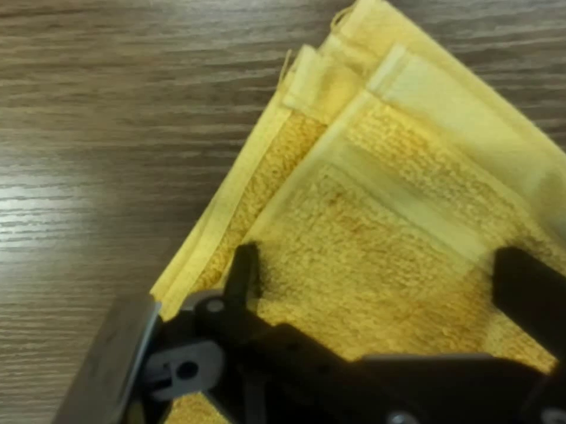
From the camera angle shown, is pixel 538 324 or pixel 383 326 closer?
pixel 538 324

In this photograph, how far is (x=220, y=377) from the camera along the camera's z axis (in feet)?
0.380

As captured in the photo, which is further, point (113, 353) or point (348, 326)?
point (348, 326)

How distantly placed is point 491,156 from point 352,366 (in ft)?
0.301

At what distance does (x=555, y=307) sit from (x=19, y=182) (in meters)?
0.188

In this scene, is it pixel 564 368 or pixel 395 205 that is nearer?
pixel 564 368

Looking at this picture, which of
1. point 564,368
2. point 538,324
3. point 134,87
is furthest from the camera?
point 134,87

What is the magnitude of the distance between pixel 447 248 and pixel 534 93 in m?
0.059

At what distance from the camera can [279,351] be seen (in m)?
0.088

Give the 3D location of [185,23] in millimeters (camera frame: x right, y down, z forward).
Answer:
(-33, -63, 148)

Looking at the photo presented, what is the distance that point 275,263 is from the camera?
0.157 metres

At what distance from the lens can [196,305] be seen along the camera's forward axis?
0.379 feet

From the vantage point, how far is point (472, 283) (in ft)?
0.498

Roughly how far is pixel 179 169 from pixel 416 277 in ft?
0.310

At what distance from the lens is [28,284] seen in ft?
0.590

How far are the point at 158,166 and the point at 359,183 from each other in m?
0.073

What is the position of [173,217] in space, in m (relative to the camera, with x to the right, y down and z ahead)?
(-0.041, 0.002, 0.165)

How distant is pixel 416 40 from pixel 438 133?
0.030 m

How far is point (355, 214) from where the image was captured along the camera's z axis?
5.89 inches

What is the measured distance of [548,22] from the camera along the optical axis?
0.136m

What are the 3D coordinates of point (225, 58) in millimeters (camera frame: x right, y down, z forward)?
(-19, -52, 148)

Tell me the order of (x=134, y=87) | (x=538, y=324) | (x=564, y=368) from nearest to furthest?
(x=564, y=368)
(x=538, y=324)
(x=134, y=87)

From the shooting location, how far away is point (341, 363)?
85mm
